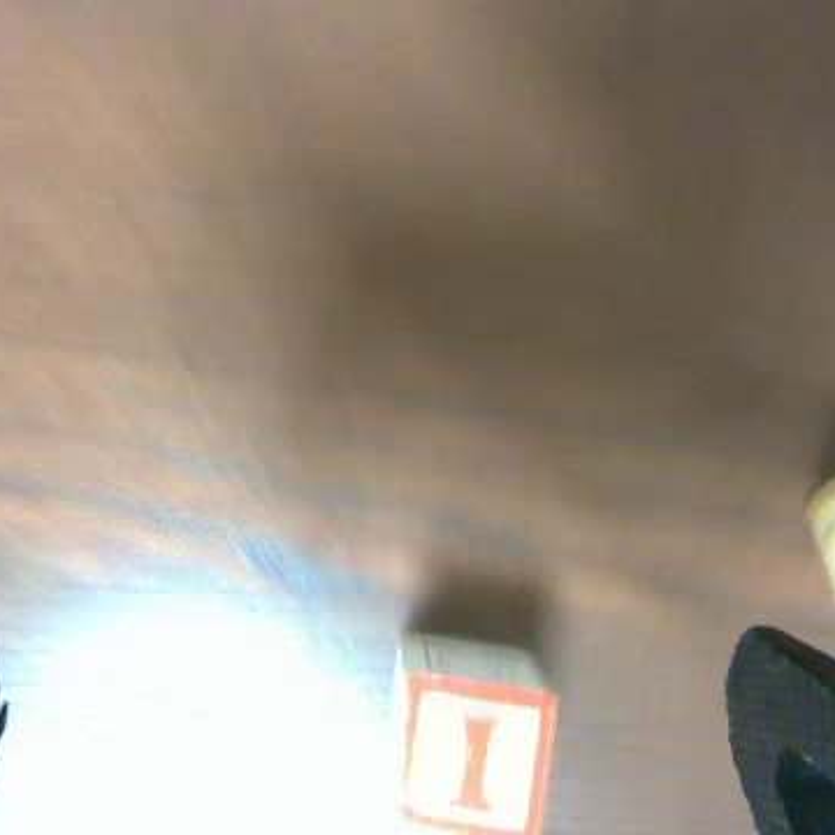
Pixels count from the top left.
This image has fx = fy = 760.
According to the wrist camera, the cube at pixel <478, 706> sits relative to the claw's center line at forty-four millimetres down.
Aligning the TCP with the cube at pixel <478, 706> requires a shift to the right.
